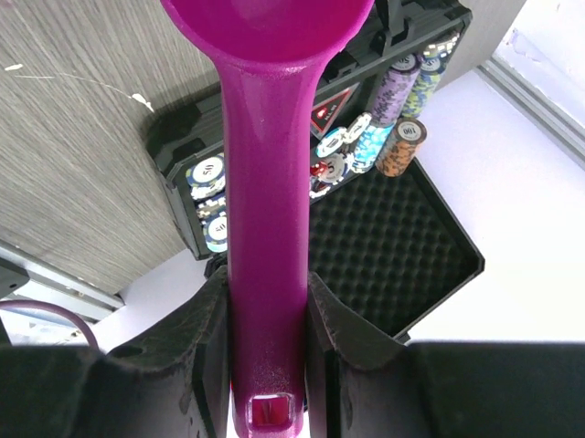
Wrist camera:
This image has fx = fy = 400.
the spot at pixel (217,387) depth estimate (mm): 85
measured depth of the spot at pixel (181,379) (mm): 53
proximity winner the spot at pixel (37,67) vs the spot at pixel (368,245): spot at pixel (37,67)
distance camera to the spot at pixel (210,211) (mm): 383
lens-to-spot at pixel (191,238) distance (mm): 409
